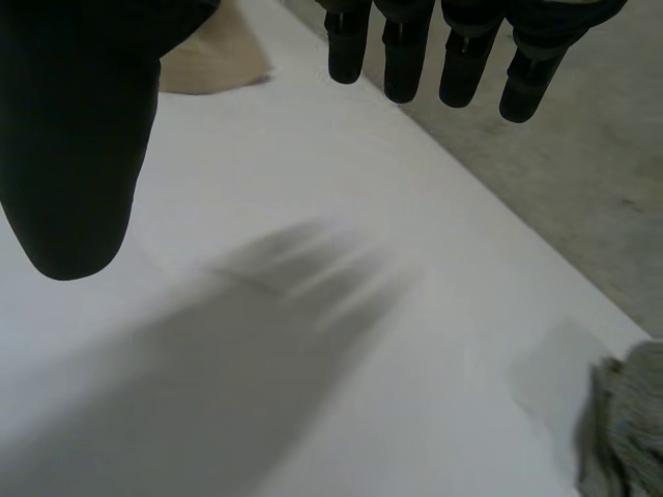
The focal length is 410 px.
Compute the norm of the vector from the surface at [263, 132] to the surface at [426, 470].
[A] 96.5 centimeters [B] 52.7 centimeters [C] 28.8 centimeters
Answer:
[C] 28.8 centimeters
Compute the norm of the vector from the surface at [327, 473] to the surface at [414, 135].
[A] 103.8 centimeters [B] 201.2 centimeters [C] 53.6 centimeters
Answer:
[C] 53.6 centimeters
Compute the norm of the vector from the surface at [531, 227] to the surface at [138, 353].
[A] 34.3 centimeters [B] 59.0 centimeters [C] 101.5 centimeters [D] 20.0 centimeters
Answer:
[B] 59.0 centimeters
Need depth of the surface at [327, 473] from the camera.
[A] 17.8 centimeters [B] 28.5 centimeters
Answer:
[A] 17.8 centimeters
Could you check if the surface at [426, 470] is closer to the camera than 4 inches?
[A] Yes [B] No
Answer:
[B] No
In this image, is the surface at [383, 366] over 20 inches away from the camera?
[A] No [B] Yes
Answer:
[A] No
